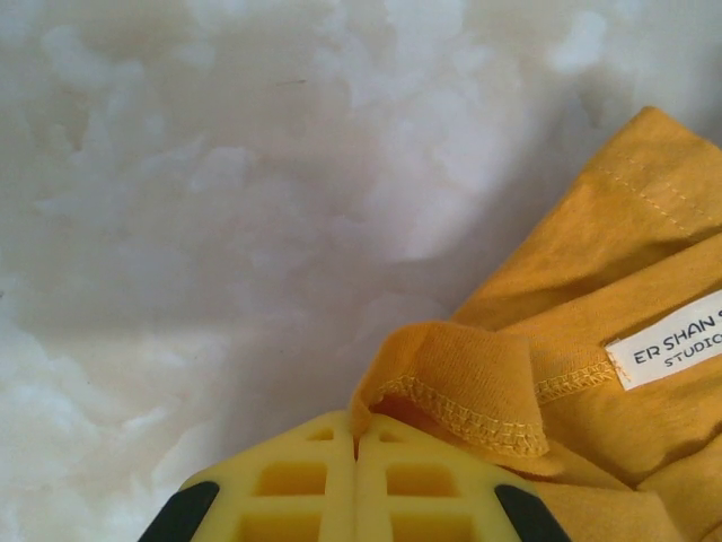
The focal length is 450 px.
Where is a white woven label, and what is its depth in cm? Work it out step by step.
Position in the image: (668, 344)
Edge pixels: (663, 318), (686, 369)
Size in pixels = √((686 − 663)² + (369 − 318)²) = 56 px
Actual size ≈ 1.6 cm
Distance from the camera = focal length × actual size / size in pixels = 450 × 1.6 / 56 = 12.9 cm
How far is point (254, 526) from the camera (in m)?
0.060
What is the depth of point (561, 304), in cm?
12.8
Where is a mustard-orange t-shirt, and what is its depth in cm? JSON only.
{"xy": [632, 260], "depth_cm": 12.5}
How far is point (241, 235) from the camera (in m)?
0.148
